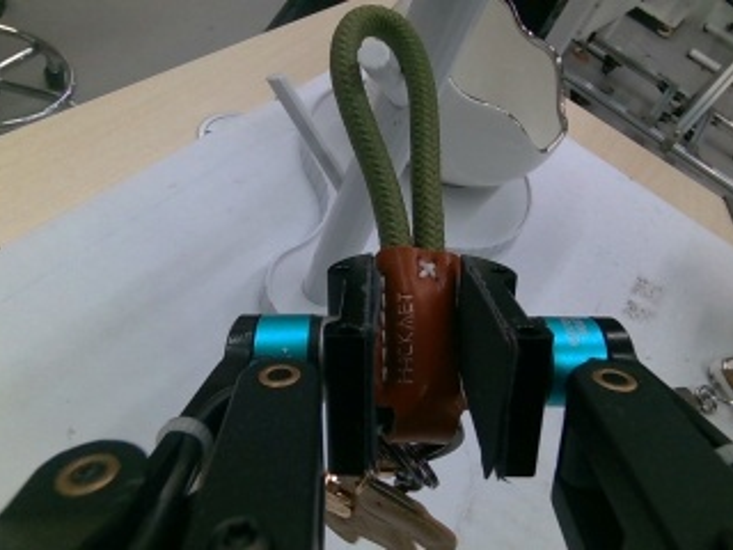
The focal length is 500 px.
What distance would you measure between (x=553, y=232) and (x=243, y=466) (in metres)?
0.35

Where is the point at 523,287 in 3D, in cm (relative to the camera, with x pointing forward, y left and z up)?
(31.9, -10.1, -0.8)

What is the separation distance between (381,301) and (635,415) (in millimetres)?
46

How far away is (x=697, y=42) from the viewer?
2787 millimetres

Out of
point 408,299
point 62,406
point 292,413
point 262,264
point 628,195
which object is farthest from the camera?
point 628,195

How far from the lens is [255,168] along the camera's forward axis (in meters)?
0.31

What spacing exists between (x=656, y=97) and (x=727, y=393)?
224.4 cm

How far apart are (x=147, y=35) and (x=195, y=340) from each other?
4.835 ft

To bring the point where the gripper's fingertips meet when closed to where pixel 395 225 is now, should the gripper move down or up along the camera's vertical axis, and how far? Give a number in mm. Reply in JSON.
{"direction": "up", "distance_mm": 18}

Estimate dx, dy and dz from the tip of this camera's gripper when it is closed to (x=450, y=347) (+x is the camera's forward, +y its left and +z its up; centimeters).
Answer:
(-1.5, -0.6, -0.7)

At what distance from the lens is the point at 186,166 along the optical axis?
11.49 inches

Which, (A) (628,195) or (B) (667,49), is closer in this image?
(A) (628,195)

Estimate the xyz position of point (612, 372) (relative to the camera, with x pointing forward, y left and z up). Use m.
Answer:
(0.073, -0.037, -0.014)

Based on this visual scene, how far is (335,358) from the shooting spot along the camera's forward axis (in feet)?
0.26

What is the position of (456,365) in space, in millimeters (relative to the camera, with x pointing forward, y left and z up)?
(99, -18, -18)

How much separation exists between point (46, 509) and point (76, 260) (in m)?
0.21

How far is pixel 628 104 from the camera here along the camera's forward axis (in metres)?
2.02

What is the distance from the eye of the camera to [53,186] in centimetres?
27.9

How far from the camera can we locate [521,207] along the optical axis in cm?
34.8

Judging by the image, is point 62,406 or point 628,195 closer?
point 62,406

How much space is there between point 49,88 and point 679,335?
127.3cm

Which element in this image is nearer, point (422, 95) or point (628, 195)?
point (422, 95)

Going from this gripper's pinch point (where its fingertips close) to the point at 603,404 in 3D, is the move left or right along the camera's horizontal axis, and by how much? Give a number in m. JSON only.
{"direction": "right", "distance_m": 0.022}

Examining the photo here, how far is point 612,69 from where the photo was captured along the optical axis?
2.18 meters

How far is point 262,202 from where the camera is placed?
0.962 feet

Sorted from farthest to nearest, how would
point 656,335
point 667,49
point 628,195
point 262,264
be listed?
point 667,49
point 628,195
point 656,335
point 262,264

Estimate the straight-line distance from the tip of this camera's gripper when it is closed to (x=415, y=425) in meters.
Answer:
0.03
